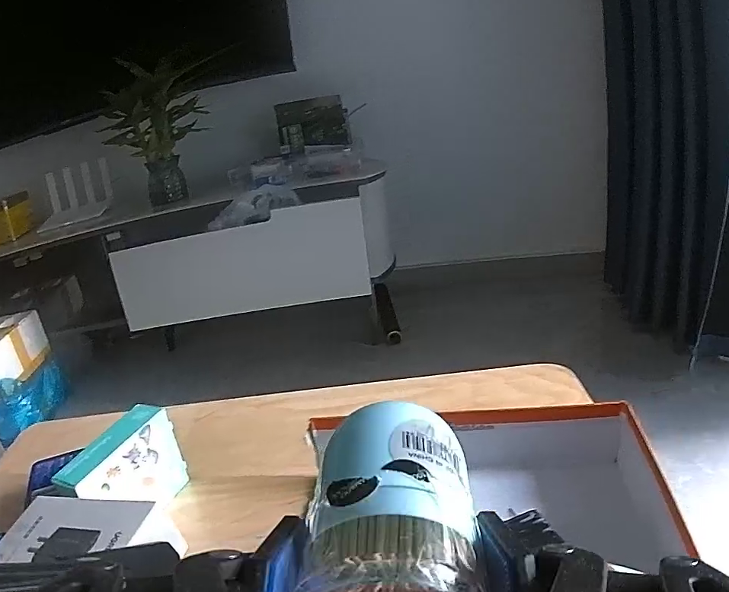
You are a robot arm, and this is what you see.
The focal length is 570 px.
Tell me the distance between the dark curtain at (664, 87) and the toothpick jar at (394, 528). 131 cm
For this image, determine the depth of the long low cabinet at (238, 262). 124 cm
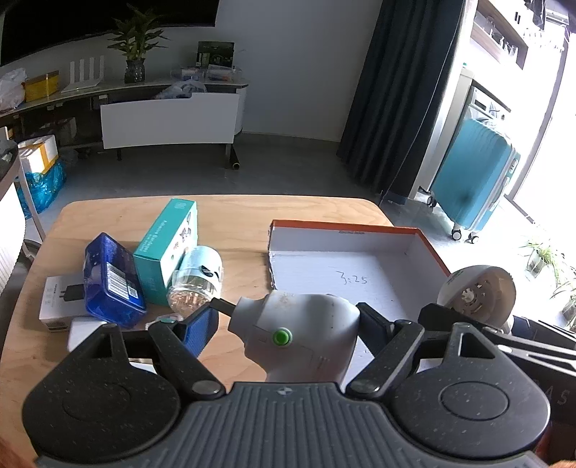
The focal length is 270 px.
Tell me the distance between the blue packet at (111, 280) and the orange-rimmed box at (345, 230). 27 cm
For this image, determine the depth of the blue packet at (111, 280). 20 cm
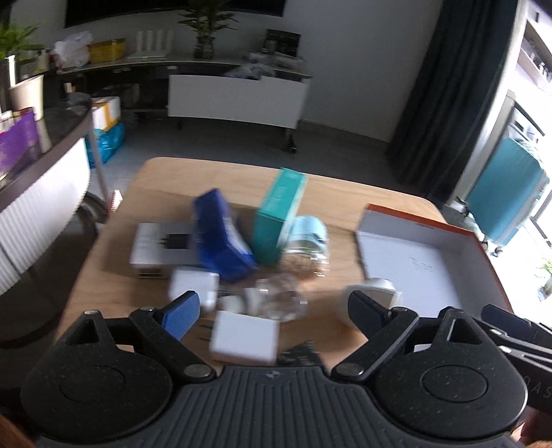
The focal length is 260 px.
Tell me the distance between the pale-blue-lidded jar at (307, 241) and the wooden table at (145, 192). 23 cm
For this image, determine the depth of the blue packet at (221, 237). 22 cm
